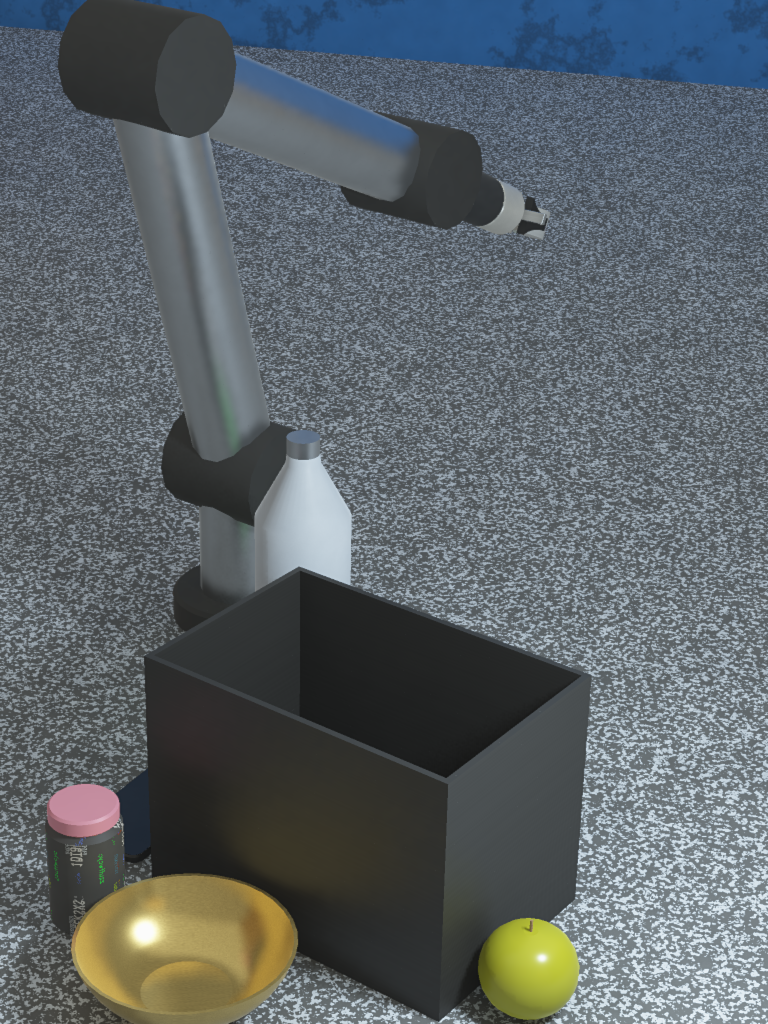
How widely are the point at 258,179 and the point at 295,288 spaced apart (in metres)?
0.55

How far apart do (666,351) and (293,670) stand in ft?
3.96

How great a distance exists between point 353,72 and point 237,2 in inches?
13.35

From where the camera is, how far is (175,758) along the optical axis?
1700mm

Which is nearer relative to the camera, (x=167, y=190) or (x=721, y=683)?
(x=167, y=190)

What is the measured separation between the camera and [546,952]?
159.0cm

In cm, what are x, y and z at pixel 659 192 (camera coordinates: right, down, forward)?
(47.2, -54.8, 356.4)

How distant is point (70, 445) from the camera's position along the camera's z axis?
257.6cm

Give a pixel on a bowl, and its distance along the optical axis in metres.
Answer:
(184,949), 1.681 metres

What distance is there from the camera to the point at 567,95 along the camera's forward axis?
4130 mm

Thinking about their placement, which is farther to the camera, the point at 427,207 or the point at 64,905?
the point at 427,207

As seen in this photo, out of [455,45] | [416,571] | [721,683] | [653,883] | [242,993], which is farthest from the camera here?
[455,45]

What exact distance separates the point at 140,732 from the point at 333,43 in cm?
269.3

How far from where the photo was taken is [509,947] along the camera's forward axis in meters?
1.59

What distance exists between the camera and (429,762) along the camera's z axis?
5.914 ft

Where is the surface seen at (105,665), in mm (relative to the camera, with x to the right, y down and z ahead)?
(-281, 155, 2096)

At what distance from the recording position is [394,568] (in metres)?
2.30

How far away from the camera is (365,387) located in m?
2.76
